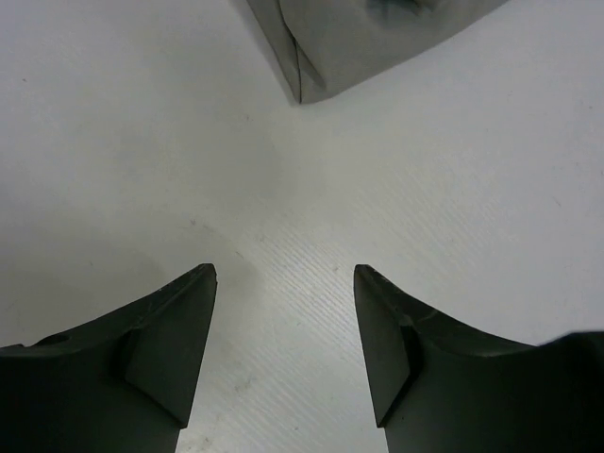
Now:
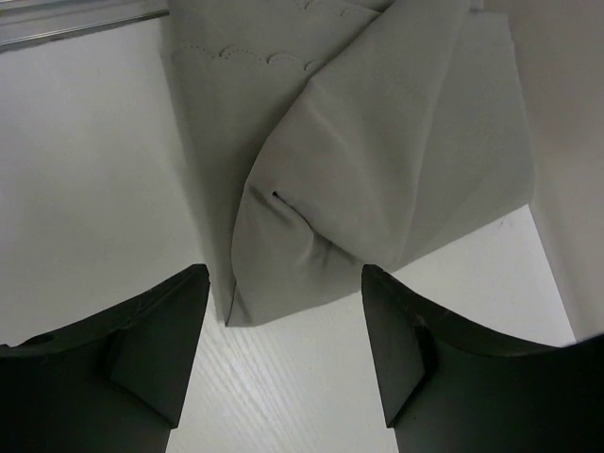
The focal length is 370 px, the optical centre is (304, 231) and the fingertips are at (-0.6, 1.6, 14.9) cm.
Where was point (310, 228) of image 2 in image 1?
out of view
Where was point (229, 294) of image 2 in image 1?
[294, 67]
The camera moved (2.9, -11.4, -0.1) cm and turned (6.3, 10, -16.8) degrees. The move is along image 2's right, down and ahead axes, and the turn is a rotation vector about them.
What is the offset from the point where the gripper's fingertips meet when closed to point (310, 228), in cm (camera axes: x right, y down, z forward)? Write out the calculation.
In image 1: out of view, so can't triangulate
Depth ≈ 23.2 cm
Right of the camera = (x - centre x) · depth / focal length = (310 - 304) · 23.2 / 370 = 0.4 cm
Down from the camera = (y - centre y) · depth / focal length = (228 - 231) · 23.2 / 370 = -0.2 cm
Offset = (right, down, depth) - fingertips = (0.4, -0.2, 23.2) - (-0.6, 1.6, 14.9) = (1.0, -1.8, 8.3) cm
Between the fingers? no
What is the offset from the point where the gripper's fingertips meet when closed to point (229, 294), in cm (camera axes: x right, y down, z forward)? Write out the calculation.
In image 1: (294, 67)
Lens distortion: small
Corrected for the turn = (294, 67) rotated by (-6.3, -10, 16.8) degrees = (272, 107)
Parallax in y = 107 - 294 = -187 px
Pixels from centre = 107 - 231 = -124 px
Depth = (focal length · move down - pixels from centre · move ahead) / parallax = (370 · (-11.4) - (-124) · (-0.1)) / (-187) = (-4218 - 12.4) / (-187) = -4230.4 / (-187) = 22.6 cm
Right of the camera = (x - centre x) · depth / focal length = (229 - 304) · 22.6 / 370 = -4.6 cm
Down from the camera = (y - centre y) · depth / focal length = (294 - 231) · 22.6 / 370 = 3.8 cm
Offset = (right, down, depth) - fingertips = (-4.6, 3.8, 22.6) - (-0.6, 1.6, 14.9) = (-4.0, 2.2, 7.7) cm
Between the fingers? no
